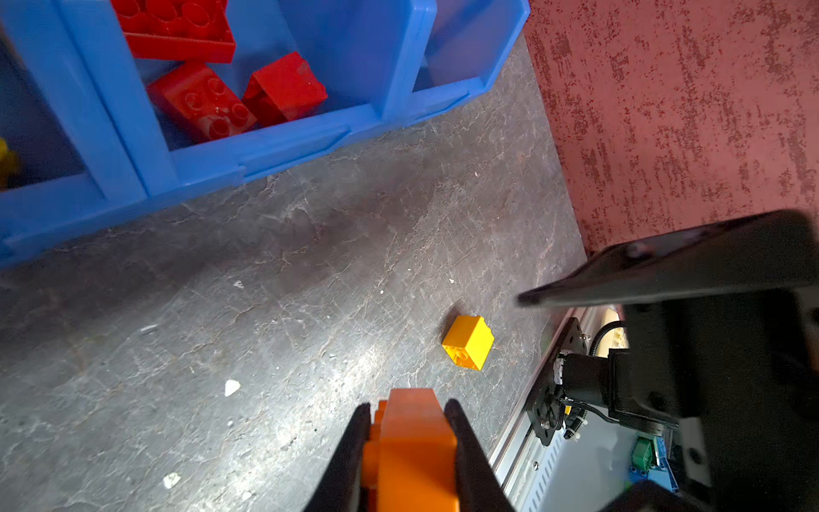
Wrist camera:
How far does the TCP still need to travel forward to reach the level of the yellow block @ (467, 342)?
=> Roughly 152mm.
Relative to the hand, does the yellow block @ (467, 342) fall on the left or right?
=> Pretty sure it's right.
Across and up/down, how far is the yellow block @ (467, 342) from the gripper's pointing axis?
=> Move 62mm right and 110mm down.
